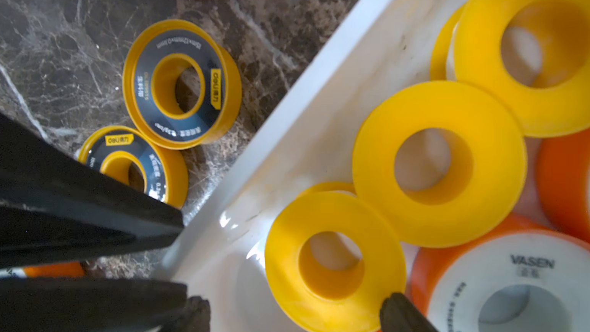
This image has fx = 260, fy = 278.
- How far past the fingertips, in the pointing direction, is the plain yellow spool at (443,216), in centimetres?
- It's 1.5 centimetres.
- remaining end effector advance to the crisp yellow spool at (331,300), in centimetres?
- Looks like 0.8 centimetres.
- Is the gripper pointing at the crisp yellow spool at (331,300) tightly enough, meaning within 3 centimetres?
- yes
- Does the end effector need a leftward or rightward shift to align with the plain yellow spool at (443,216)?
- Right, I think.
